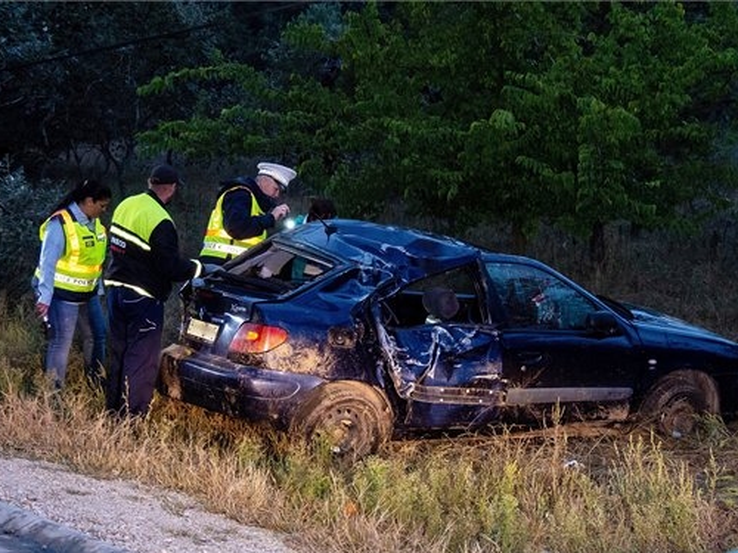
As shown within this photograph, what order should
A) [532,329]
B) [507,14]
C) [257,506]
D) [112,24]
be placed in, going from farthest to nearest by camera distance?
1. [112,24]
2. [507,14]
3. [532,329]
4. [257,506]

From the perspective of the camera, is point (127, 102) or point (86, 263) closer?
point (86, 263)

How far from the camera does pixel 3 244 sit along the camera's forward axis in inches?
558

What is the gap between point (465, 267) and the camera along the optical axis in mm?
9277

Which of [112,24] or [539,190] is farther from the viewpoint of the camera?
[112,24]

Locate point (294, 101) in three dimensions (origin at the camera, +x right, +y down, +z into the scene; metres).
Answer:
(-0.82, -1.93, 15.44)

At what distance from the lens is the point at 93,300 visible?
10.4 meters

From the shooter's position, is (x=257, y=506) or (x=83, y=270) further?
(x=83, y=270)

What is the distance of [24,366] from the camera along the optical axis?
10723 mm

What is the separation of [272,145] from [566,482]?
26.7 feet

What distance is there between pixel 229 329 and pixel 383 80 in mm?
6715

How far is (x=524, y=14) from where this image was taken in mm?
14075

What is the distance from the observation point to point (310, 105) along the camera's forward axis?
15443mm

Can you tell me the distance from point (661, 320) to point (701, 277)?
25.3 feet

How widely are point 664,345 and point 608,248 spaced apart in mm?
8474

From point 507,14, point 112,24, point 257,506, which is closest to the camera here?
point 257,506

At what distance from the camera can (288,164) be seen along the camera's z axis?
66.2ft

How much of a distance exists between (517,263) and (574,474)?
2003 millimetres

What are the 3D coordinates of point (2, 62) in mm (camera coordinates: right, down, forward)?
(-5763, -3363, 22137)

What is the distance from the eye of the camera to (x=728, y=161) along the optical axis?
597 inches

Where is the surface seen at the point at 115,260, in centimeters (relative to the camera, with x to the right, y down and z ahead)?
(-167, -11, 930)

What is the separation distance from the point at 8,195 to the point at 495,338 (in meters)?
7.27

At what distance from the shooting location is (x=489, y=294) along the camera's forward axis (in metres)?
9.28
